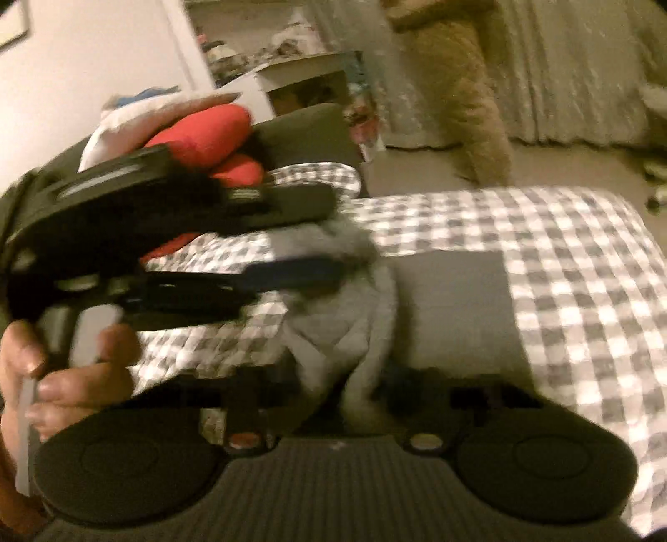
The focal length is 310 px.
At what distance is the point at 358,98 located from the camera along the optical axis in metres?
1.664

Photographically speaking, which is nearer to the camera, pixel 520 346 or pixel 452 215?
pixel 520 346

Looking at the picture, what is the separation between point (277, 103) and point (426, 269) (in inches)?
59.64

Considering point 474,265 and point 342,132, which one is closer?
point 474,265

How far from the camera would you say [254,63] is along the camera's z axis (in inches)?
53.66

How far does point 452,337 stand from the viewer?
0.640ft

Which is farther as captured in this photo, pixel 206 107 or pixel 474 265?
pixel 206 107

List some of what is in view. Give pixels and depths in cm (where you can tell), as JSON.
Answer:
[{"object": "bedspread", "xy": [584, 259], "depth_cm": 20.6}, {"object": "brown fleece", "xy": [459, 84]}]

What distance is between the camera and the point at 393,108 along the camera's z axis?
1.653 m

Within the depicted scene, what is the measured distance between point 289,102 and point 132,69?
0.872m

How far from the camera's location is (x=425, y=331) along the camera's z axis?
20.7 cm

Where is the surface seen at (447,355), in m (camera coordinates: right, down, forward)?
(0.072, 0.051, 0.185)

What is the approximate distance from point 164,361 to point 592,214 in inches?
18.81

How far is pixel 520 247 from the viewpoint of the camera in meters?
0.247

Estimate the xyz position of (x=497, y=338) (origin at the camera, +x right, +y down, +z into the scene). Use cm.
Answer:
(10.7, 4.1, 18.3)

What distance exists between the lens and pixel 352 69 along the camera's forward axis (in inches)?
56.67

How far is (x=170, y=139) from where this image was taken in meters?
0.486

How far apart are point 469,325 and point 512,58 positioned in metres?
1.688
